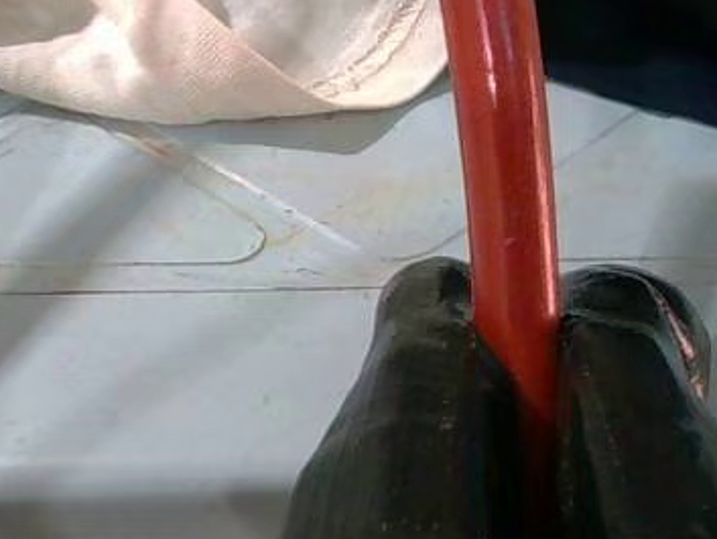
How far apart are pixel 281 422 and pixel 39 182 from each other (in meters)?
0.078

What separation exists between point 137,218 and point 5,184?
0.099 feet

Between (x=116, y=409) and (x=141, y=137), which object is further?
(x=141, y=137)

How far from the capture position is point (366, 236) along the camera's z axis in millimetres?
153

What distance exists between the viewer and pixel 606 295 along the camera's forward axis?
0.079m

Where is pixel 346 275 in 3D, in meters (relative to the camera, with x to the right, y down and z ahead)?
(-0.002, 0.001, 0.147)

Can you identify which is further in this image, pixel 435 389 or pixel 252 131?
pixel 252 131

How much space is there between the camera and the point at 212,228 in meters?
0.156

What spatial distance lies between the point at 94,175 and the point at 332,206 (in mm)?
49

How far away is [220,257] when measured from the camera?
0.497ft

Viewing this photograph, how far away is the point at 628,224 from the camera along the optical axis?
0.145m

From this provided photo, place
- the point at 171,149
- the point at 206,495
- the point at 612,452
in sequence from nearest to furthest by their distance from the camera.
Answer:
the point at 612,452, the point at 206,495, the point at 171,149

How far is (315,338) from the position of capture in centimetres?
13.7

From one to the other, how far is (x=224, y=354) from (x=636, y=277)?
2.90 inches

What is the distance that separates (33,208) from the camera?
0.163 metres

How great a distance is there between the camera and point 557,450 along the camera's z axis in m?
0.066

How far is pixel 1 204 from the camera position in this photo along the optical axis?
0.542 ft

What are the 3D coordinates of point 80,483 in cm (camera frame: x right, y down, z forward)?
(-4.0, 3.1, 12.4)

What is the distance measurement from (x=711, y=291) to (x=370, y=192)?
0.067 m

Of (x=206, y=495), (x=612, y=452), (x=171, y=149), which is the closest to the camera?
(x=612, y=452)

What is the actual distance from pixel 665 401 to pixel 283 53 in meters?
0.142

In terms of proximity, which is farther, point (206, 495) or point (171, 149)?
point (171, 149)

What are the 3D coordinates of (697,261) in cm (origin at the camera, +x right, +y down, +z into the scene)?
(5.9, -0.1, 13.7)
